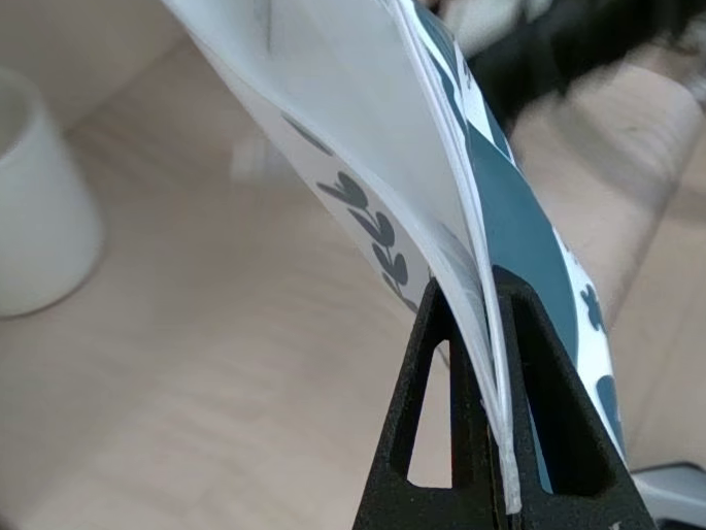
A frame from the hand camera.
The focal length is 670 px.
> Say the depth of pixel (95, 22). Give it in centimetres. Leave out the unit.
46.6
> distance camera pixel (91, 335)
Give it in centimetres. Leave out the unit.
36.9
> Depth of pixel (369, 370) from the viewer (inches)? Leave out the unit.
13.4
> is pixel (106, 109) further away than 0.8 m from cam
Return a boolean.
False
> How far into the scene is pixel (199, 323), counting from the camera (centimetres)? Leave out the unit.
36.8
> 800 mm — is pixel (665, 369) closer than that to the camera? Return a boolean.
False
